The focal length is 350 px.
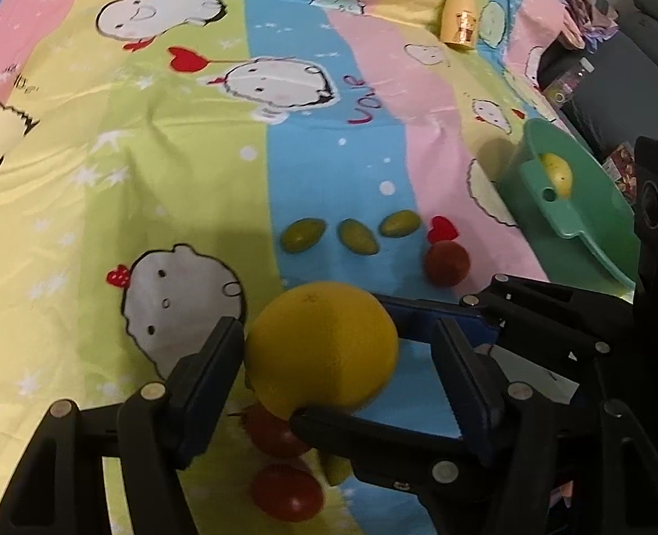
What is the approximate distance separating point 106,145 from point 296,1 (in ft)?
1.394

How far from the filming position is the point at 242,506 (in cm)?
12.6

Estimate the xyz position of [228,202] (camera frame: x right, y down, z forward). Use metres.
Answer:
(-0.063, -0.040, 0.206)

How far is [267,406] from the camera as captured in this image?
0.112 m

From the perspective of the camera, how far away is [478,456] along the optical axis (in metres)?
0.070

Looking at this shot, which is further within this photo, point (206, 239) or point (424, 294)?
point (424, 294)

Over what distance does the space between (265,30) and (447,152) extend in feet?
0.837

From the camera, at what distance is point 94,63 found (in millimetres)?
227

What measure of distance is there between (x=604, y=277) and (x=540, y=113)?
1.664 feet

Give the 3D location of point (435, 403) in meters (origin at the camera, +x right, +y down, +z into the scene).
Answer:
(0.064, 0.084, 0.192)

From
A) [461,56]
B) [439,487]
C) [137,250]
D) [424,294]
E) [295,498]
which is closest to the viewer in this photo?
[439,487]

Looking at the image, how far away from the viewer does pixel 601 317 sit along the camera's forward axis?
11.4 cm

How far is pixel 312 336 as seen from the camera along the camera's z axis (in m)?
0.105

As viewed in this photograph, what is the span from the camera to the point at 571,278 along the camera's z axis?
22.5 cm

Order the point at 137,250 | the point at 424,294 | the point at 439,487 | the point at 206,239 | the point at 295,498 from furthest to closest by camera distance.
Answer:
the point at 424,294
the point at 206,239
the point at 137,250
the point at 295,498
the point at 439,487

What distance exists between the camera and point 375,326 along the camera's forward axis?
114 millimetres

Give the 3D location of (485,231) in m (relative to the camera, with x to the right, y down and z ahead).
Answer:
(0.124, -0.027, 0.252)

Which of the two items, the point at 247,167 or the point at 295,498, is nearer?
the point at 295,498

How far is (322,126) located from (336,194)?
5.3 cm

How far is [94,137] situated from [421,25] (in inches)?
23.91

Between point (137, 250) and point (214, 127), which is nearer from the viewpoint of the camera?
point (137, 250)

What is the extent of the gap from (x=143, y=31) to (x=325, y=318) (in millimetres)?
368

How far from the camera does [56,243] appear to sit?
0.472 feet
